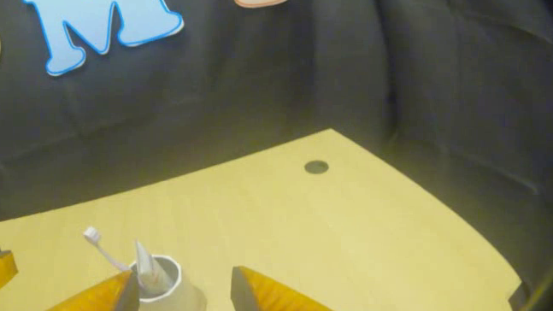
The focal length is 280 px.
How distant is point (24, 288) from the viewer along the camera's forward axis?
12.44 inches

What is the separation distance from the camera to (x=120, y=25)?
48.9 cm

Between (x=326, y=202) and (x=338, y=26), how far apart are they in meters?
0.506

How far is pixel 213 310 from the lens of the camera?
1.089 ft

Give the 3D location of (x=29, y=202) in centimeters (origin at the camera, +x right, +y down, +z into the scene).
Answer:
(-68.8, 15.1, 56.2)

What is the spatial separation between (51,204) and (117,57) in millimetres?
509

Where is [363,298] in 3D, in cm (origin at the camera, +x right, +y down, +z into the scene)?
(14.2, 21.1, 33.4)

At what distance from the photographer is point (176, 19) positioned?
53.0 cm

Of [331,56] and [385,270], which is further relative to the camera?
[331,56]

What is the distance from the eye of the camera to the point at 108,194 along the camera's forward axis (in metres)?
0.642

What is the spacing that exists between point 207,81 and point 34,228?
61.1cm

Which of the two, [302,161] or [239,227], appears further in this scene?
[302,161]

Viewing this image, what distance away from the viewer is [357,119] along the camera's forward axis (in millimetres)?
812

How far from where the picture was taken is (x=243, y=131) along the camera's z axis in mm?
698

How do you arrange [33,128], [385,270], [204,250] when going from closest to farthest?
[385,270] → [204,250] → [33,128]

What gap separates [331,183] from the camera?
0.579 metres

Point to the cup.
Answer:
(171,301)

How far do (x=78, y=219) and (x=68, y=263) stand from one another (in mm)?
169
